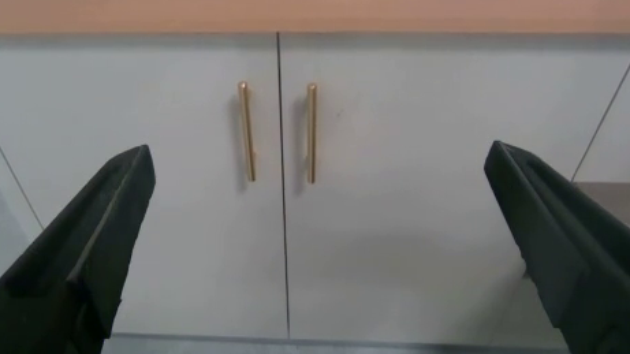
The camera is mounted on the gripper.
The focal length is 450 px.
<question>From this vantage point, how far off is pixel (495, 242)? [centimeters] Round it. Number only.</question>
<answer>62</answer>
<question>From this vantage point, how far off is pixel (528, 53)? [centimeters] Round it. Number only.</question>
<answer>44</answer>
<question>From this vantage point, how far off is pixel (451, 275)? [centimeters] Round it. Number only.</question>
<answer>67</answer>
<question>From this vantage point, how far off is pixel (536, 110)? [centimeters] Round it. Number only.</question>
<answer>48</answer>
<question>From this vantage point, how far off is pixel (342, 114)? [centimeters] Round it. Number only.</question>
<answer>49</answer>
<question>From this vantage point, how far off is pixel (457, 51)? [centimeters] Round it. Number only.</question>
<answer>44</answer>
